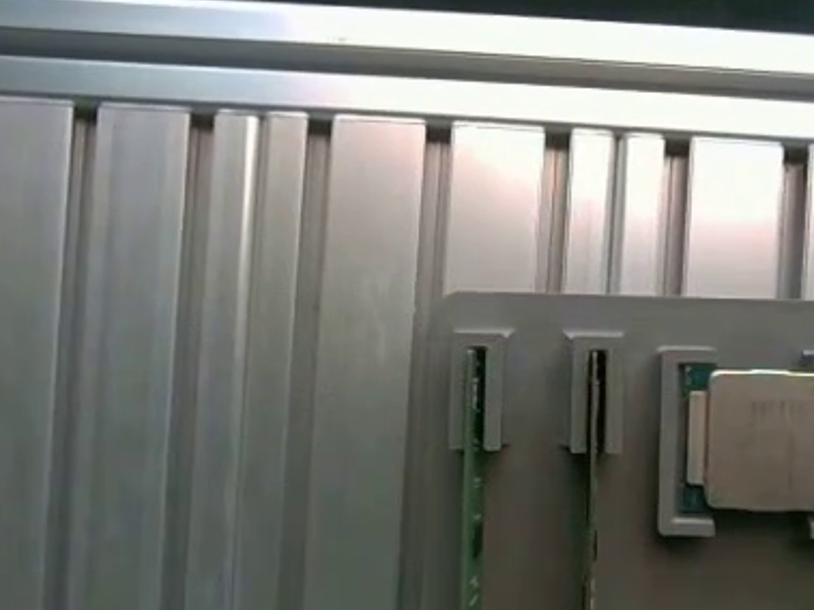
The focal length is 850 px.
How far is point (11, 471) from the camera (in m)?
0.279
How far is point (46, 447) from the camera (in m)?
0.280
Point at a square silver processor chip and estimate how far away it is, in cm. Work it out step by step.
Position in the image: (769, 415)
Edge pixels: (767, 372), (767, 510)
Apparent size = 510 - 372 = 138 px
Physical size ≈ 4.2 cm
Depth = focal length · physical size / apparent size = 850 · 4.2 / 138 = 25.9 cm
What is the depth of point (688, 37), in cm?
28.2
